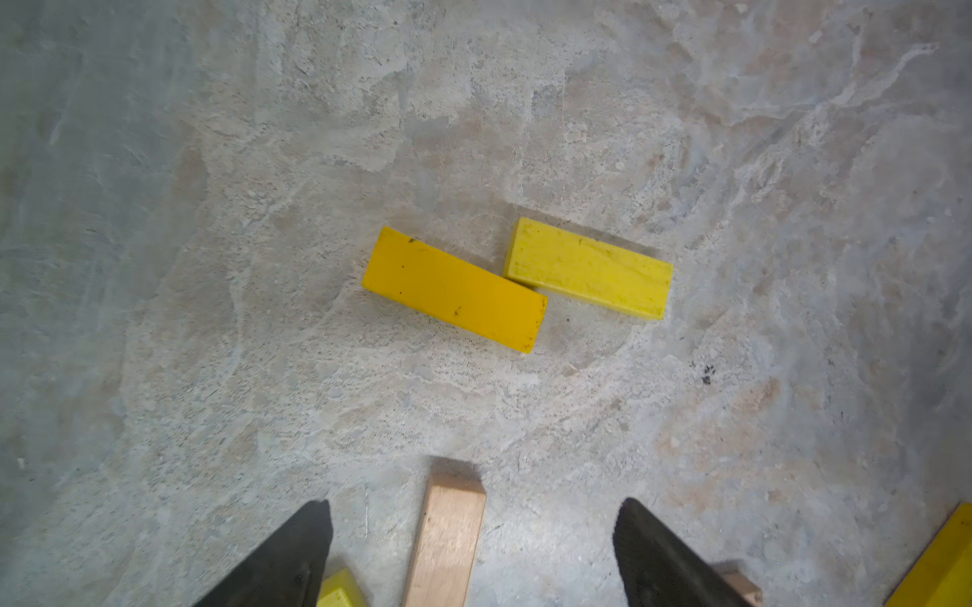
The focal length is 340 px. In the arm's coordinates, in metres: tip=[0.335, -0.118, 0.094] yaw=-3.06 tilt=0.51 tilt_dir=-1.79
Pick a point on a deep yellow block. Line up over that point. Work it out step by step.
Deep yellow block: at (454, 288)
Where the gripper would land: (447, 424)
Offset right in the picture ≈ 0.002 m
Offset up in the picture ≈ 0.064 m
Picture right, in the arm's axes = (cos(yaw), sin(yaw)) = (cos(-3.06), sin(-3.06)) = (-0.997, -0.082)
Picture up, in the arm's axes = (-sin(yaw), cos(yaw)) = (0.082, -0.997)
Move = offset right × picture right + offset up × picture up = 0.002 × (-0.997, -0.082) + 0.064 × (0.082, -0.997) = (0.003, -0.064) m
Goal = tip + move = (0.335, -0.118) + (0.003, -0.064) = (0.338, -0.182) m
Distance to move = √(0.003² + (-0.064)²) = 0.064 m
Lined up before the move (within 0.02 m)? 0.064 ≥ 0.02, so no
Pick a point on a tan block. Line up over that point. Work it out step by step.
Tan block: at (447, 542)
Where the gripper would land: (447, 424)
Offset right in the picture ≈ -0.001 m
Offset up in the picture ≈ -0.050 m
Picture right, in the arm's axes = (cos(yaw), sin(yaw)) = (cos(-3.06), sin(-3.06)) = (-0.997, -0.082)
Picture up, in the arm's axes = (-sin(yaw), cos(yaw)) = (0.082, -0.997)
Move = offset right × picture right + offset up × picture up = -0.001 × (-0.997, -0.082) + (-0.050) × (0.082, -0.997) = (-0.003, 0.050) m
Goal = tip + move = (0.335, -0.118) + (-0.003, 0.050) = (0.332, -0.068) m
Distance to move = √((-0.003)² + 0.050²) = 0.050 m
Lined up before the move (within 0.02 m)? 0.050 ≥ 0.02, so no
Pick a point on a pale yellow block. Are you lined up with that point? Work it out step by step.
Pale yellow block: at (589, 268)
Where the gripper would land: (447, 424)
Offset right in the picture ≈ 0.070 m
Offset up in the picture ≈ 0.075 m
Picture right, in the arm's axes = (cos(yaw), sin(yaw)) = (cos(-3.06), sin(-3.06)) = (-0.997, -0.082)
Picture up, in the arm's axes = (-sin(yaw), cos(yaw)) = (0.082, -0.997)
Move = offset right × picture right + offset up × picture up = 0.070 × (-0.997, -0.082) + 0.075 × (0.082, -0.997) = (-0.064, -0.081) m
Goal = tip + move = (0.335, -0.118) + (-0.064, -0.081) = (0.271, -0.199) m
Distance to move = √((-0.064)² + (-0.081)²) = 0.103 m
Lined up (within 0.02 m)? 0.103 ≥ 0.02, so no
